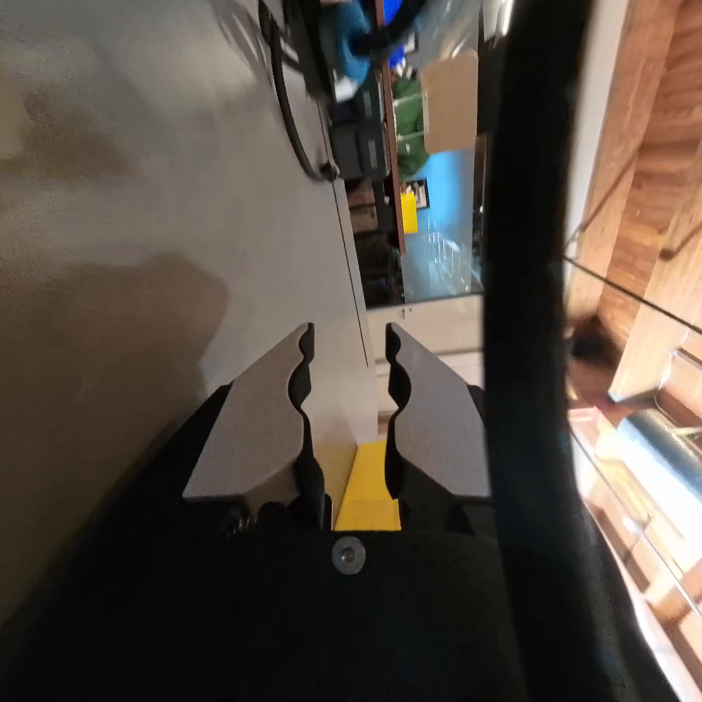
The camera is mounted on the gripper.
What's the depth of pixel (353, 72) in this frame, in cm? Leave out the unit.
10.5
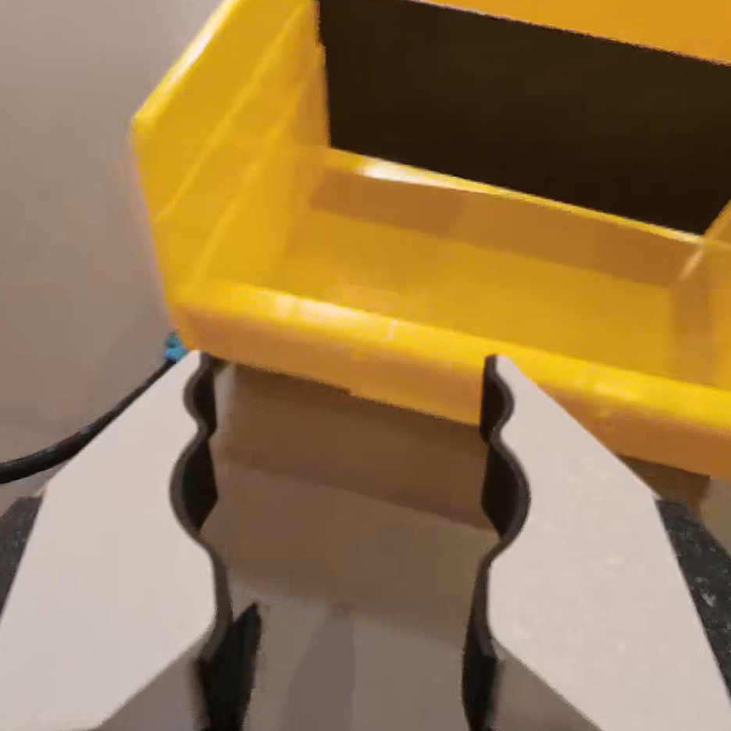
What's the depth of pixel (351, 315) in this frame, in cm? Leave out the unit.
20.2
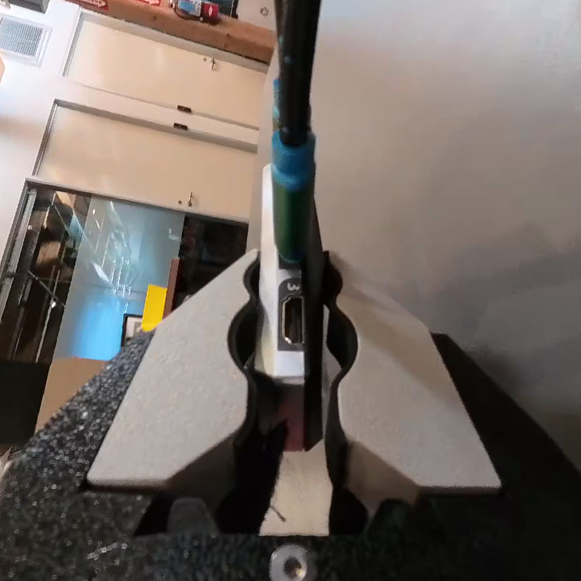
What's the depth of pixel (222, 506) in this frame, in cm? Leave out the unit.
8.2
